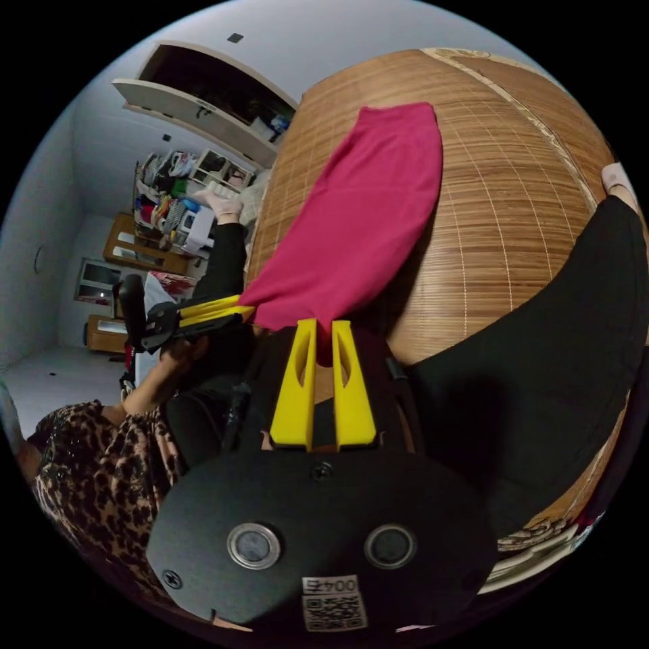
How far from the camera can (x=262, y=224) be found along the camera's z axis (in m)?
0.591

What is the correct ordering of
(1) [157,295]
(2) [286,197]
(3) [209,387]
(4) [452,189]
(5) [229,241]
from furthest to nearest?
(1) [157,295] > (5) [229,241] > (2) [286,197] > (3) [209,387] > (4) [452,189]

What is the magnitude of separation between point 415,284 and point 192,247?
11.277 feet

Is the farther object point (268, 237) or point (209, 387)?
point (268, 237)

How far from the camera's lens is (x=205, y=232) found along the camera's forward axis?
7.697 ft

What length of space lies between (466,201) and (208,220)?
3273mm

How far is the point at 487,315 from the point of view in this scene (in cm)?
21.6

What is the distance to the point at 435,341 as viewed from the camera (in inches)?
10.27

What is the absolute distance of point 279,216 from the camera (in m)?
0.538

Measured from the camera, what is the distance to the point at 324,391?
14.64 inches

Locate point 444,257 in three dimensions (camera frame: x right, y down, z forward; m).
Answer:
(0.200, -0.117, 0.259)

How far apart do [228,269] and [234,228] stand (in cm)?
30.3

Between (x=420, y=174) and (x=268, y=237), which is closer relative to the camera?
(x=420, y=174)

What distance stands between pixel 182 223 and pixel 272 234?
9.099 feet

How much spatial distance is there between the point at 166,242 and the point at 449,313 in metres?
4.748

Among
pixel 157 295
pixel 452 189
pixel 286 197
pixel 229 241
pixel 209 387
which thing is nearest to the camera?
pixel 452 189

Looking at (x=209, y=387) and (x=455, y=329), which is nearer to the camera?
(x=455, y=329)

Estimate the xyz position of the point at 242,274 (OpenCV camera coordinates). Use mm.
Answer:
(-293, -204, 637)

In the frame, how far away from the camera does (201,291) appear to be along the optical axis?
560 mm

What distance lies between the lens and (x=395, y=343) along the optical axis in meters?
0.299

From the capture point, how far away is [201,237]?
91.03 inches

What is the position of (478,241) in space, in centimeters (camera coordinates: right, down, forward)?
(25.3, -14.3, 22.2)

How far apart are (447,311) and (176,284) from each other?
209.1cm
